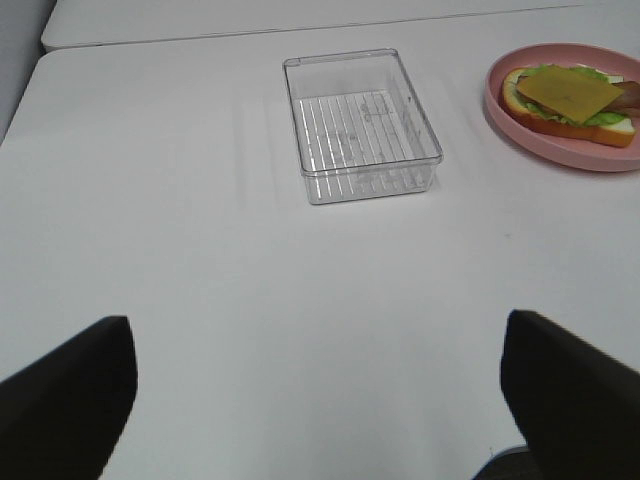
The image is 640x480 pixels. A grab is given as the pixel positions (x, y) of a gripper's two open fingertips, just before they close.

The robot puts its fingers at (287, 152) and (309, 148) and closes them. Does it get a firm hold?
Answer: Yes

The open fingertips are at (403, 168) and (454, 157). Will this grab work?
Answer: No

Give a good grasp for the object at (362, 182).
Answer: [[385, 112], [438, 123]]

